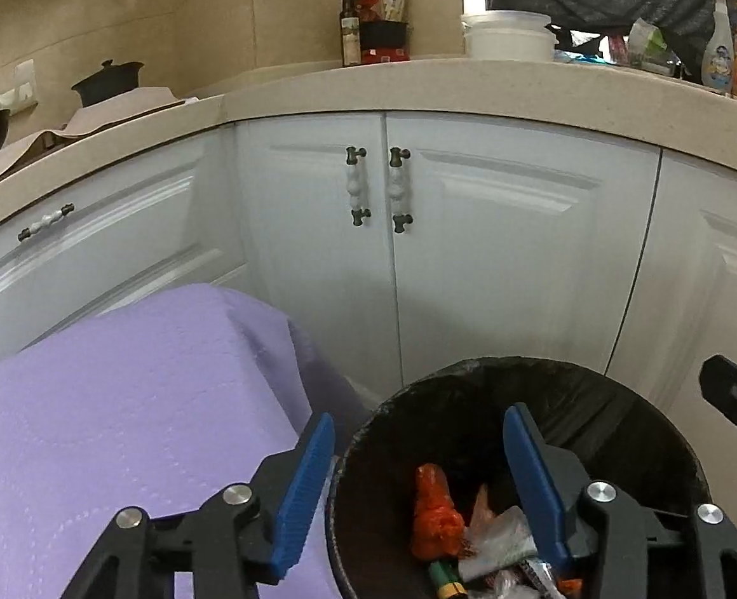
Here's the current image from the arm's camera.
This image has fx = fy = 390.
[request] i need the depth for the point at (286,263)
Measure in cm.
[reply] 79.0 cm
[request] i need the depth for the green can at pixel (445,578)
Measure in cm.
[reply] 26.6 cm
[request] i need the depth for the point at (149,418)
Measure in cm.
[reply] 20.4 cm
